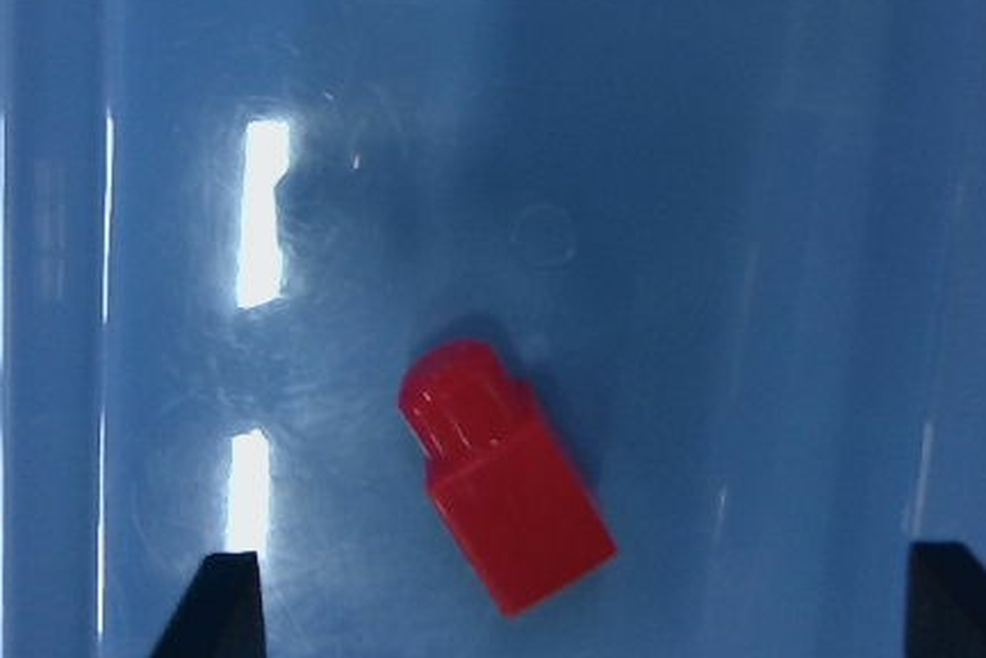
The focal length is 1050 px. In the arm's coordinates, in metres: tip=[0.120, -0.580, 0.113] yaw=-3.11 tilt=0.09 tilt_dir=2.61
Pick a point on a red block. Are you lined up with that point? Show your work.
Red block: at (513, 499)
Where the gripper would land: (519, 378)
Gap right in the image ≈ -0.003 m
Gap up in the image ≈ -0.025 m
Image right, in the arm's axes = (cos(yaw), sin(yaw)) = (cos(-3.11), sin(-3.11)) = (-1.000, -0.032)
Image up, in the arm's axes = (-sin(yaw), cos(yaw)) = (0.032, -1.000)
Move = gap right × image right + gap up × image up = -0.003 × (-1.000, -0.032) + (-0.025) × (0.032, -1.000) = (0.002, 0.025) m
New position = tip + move = (0.120, -0.580) + (0.002, 0.025) = (0.122, -0.555) m
Length of the move = √(0.002² + 0.025²) = 0.025 m
Lined up (within 0.02 m)? 0.025 ≥ 0.02, so no
